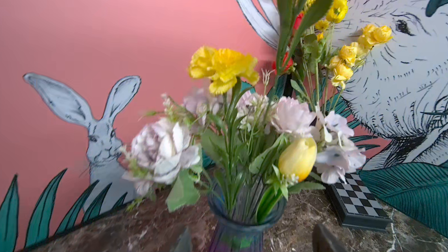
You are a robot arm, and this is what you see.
distance from the yellow tulip located at 297,161 to the yellow carnation located at 223,68: 4in.
